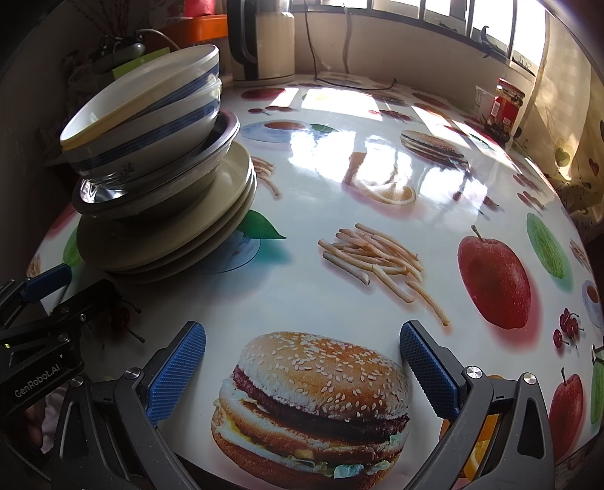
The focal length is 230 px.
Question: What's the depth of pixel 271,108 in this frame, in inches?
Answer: about 11.4 inches

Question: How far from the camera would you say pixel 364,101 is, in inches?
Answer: about 12.6 inches

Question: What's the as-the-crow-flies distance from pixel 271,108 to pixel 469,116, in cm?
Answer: about 46.5 centimeters

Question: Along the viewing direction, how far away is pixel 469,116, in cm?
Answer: about 36.9 centimeters

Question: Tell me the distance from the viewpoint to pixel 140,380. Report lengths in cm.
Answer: about 6.0 centimeters

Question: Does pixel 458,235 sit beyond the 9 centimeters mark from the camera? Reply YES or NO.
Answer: YES

